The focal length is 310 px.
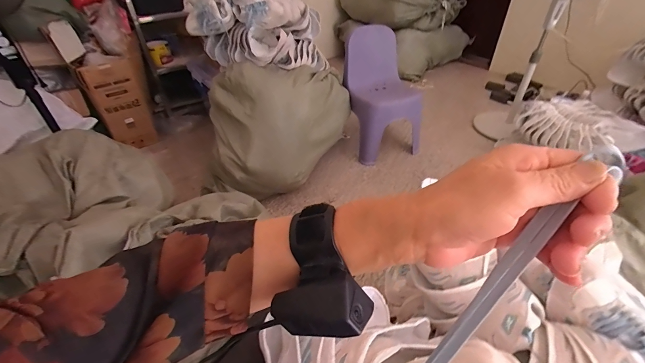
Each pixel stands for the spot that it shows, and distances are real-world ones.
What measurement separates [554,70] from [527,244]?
2.463 metres

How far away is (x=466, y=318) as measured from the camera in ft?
0.724

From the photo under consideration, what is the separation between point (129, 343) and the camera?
0.217 meters

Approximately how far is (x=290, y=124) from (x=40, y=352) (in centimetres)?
106.7

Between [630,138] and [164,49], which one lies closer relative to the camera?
[630,138]

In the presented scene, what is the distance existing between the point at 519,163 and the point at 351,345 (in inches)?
13.88

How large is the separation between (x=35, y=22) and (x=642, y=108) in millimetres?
3011

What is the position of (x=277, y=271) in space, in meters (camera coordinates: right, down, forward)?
(-0.036, 0.071, 0.243)

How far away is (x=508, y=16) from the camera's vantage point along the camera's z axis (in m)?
2.110

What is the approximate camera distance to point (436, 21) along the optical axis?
2089 millimetres

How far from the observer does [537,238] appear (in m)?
0.202

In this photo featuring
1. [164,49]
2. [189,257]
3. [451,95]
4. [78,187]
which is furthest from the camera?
[451,95]

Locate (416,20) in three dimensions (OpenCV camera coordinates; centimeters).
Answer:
(62.5, -107.2, 204.8)

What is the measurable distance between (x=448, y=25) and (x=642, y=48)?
105.7 centimetres

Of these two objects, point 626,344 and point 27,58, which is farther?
point 27,58

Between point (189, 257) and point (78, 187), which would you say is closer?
point (189, 257)

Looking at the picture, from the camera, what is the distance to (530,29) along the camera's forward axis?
6.675 ft

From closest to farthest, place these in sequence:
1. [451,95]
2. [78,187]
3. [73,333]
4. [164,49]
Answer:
[73,333] → [78,187] → [164,49] → [451,95]

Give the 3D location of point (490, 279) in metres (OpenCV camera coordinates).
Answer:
(0.119, 0.069, 0.218)

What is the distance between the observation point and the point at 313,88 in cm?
125.5

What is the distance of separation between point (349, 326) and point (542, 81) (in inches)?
102.12

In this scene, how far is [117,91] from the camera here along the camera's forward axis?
156.9 centimetres

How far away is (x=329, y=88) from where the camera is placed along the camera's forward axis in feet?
4.312
